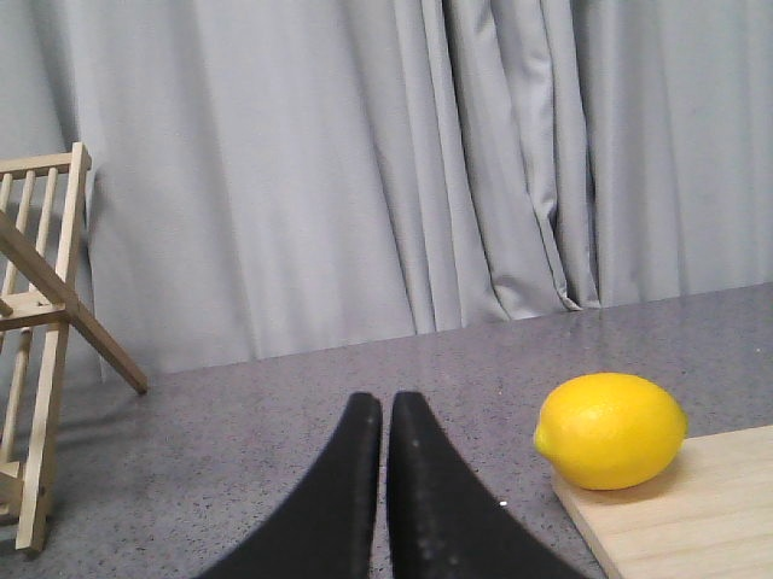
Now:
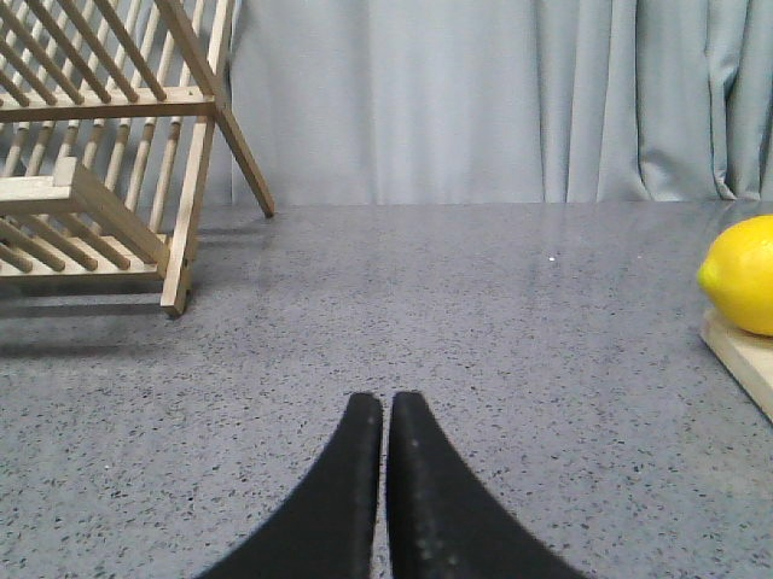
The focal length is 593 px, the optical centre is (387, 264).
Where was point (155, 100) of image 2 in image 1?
[1, 317]
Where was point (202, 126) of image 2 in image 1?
[54, 333]
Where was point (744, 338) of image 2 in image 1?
[583, 494]
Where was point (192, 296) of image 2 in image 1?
[54, 522]
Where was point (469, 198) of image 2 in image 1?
[346, 340]
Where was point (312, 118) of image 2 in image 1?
[179, 286]
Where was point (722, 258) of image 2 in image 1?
[549, 426]
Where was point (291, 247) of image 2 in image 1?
[165, 433]
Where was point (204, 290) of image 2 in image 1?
[68, 511]
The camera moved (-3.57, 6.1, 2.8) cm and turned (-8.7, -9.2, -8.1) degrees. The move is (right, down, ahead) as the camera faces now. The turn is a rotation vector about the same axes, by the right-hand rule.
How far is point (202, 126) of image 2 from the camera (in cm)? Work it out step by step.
Same point in image 1: (54, 333)
Lens distortion: small
With the camera's turn undone = (54, 333) rotated by (8.7, 9.2, 8.1) degrees = (170, 203)
Disparity in y = 203 - 126 = 77 px
Pixels from centre = 203 - 264 = -61 px
Depth = (focal length · move down - pixels from centre · move ahead) / disparity = (593 · 6.1 - (-61) · 2.8) / 77 = (3617.3 - (-170.8)) / 77 = 3788.1 / 77 = 49.2 cm
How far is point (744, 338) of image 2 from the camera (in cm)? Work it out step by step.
Same point in image 1: (583, 494)
Lens distortion: small
With the camera's turn undone = (583, 494) rotated by (8.7, 9.2, 8.1) degrees = (652, 438)
Disparity in y = 438 - 338 = 100 px
Pixels from centre = 438 - 264 = 174 px
Depth = (focal length · move down - pixels from centre · move ahead) / disparity = (593 · 6.1 - 174 · 2.8) / 100 = (3617.3 - 487.2) / 100 = 3130.1 / 100 = 31.3 cm
